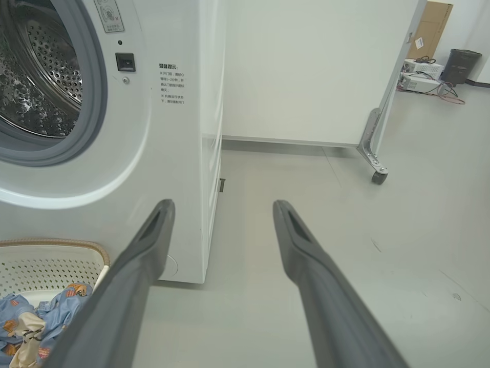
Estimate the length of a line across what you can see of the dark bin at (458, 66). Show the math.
True span ≈ 22.0 cm
Opposite edges: (447, 61), (470, 71)
Span in pixels = sqrt((470 - 447)^2 + (71 - 61)^2) = 25 px
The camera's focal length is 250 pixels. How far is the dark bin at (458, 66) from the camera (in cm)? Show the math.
Depth = focal length * true span / span in pixels = 250 * 22.0 / 25 = 220.0 cm
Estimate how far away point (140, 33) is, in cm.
26.6
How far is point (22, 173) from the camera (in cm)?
40.9
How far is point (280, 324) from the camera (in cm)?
48.5
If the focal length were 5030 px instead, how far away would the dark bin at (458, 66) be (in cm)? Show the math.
Depth = focal length * true span / span in pixels = 5030 * 22.0 / 25 = 4426.4 cm
